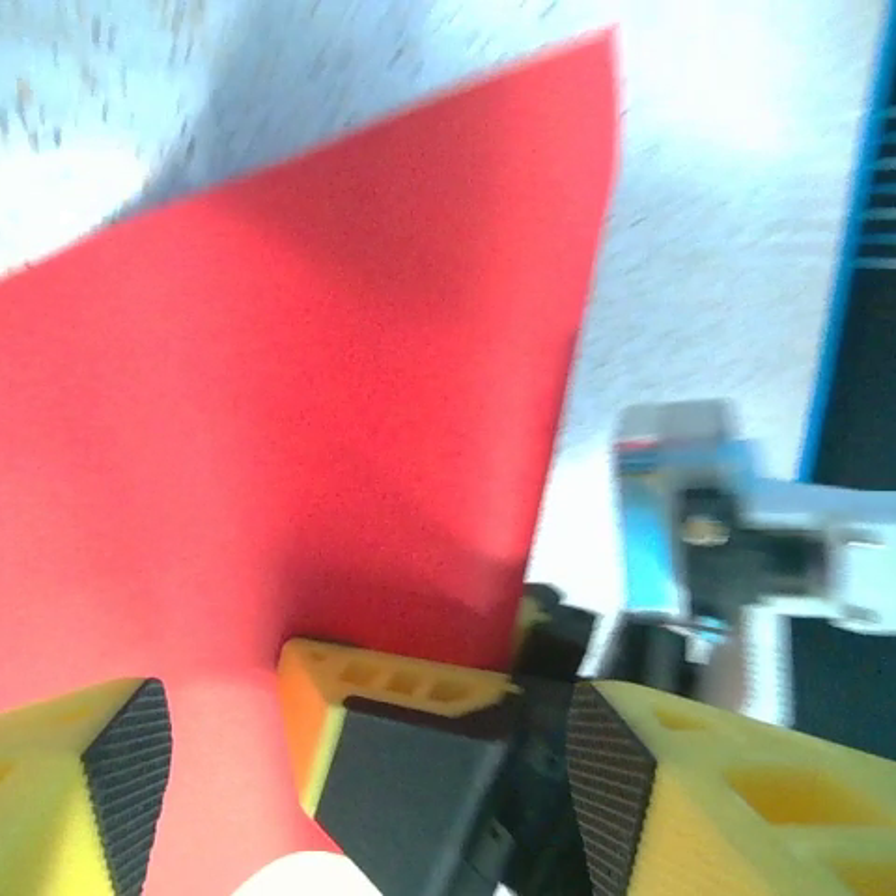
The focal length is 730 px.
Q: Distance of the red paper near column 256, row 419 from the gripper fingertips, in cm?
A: about 9.7 centimeters
